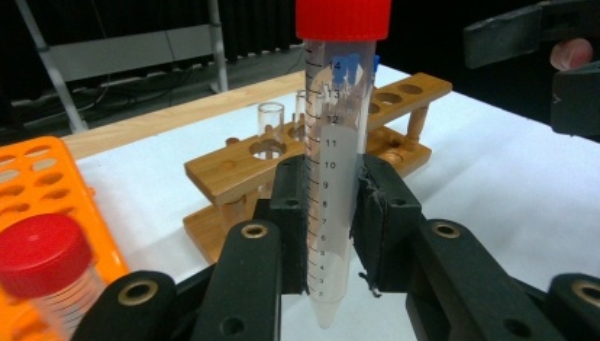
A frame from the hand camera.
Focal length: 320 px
(1) What's the as-the-crow-flies distance from the spot at pixel (x=378, y=274) to the red-capped tube at (x=339, y=142)? (Unit: millimeters) Answer in JSON.
Solution: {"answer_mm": 33}
(2) The spot at pixel (x=13, y=157) further away than the red-capped tube at (x=339, y=142)? Answer in JSON.
Solution: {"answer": true}
(3) Which has the larger distance to the camera, the spot at pixel (x=181, y=259) or the spot at pixel (x=244, y=10)? Answer in JSON.
Solution: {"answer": "spot at pixel (x=244, y=10)"}
(4) Which is the more distant of the spot at pixel (x=168, y=176) and the spot at pixel (x=202, y=237)? Answer in JSON.
Solution: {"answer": "spot at pixel (x=168, y=176)"}
(5) Please report the distance between the lens and the spot at pixel (x=378, y=274). (Unit: millimeters) Answer in JSON.
Solution: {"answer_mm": 74}
